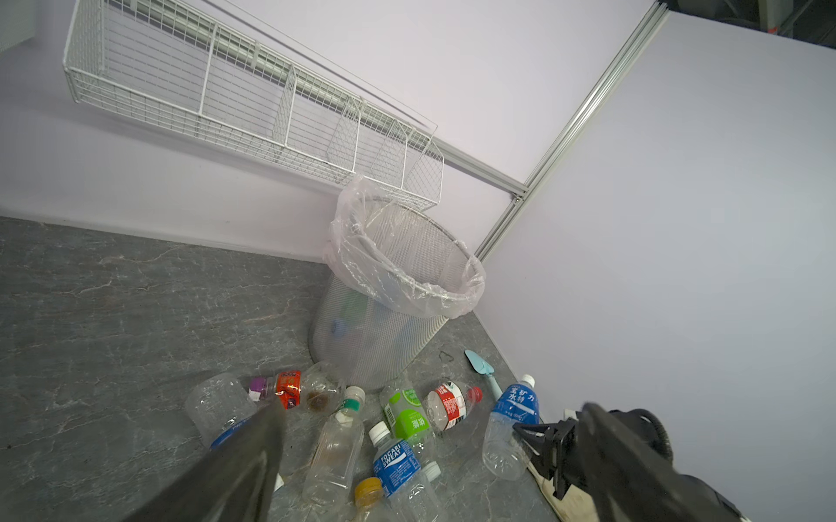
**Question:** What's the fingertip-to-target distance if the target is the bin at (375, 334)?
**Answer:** 40.3 centimetres.

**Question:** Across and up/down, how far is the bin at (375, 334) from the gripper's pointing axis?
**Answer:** Left: 7.3 centimetres; down: 23.5 centimetres.

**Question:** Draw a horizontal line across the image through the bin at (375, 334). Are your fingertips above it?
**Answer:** No.

